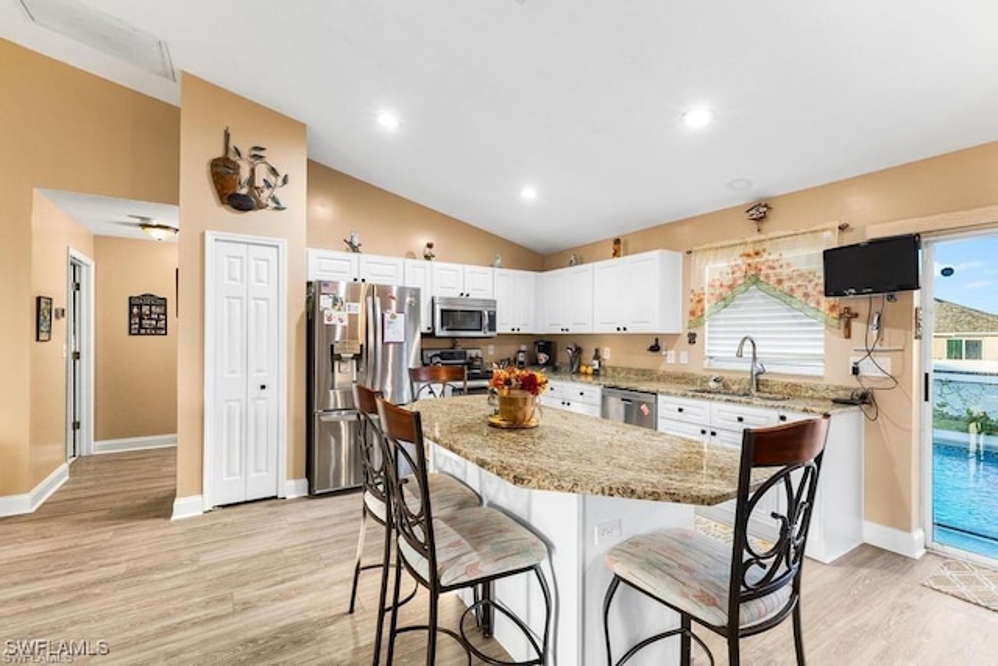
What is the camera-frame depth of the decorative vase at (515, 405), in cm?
200.0
